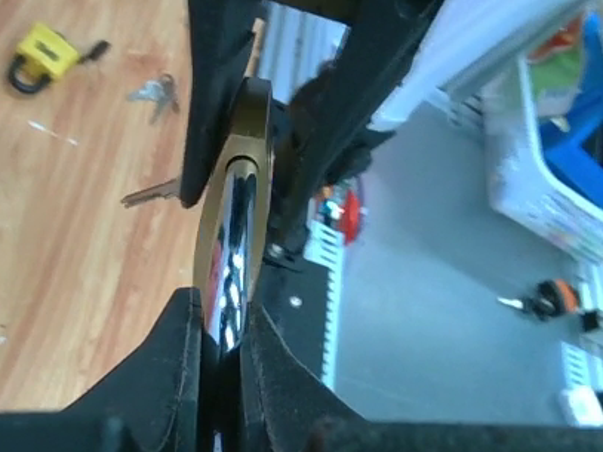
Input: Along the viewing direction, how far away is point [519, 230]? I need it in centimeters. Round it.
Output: around 88 cm
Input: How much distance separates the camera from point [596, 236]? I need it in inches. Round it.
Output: around 34 in
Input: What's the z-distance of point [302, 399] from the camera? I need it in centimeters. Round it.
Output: around 8 cm
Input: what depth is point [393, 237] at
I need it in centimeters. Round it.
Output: around 73 cm
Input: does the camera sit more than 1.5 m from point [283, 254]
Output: no
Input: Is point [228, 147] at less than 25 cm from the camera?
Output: yes
